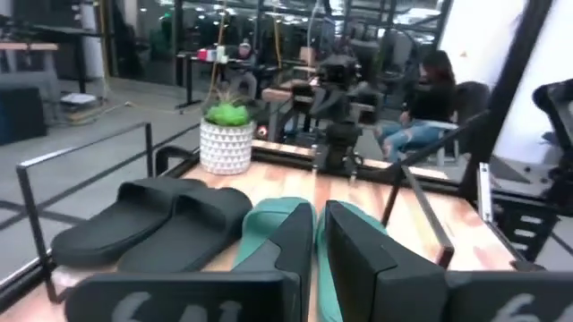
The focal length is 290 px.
Prompt: What's the distance from my viewpoint to the black slide at pixel <90, 245>?
Response: ~33.0 cm

Prompt: hmm, the black slide at pixel <90, 245>... left of my hand or right?
Response: left

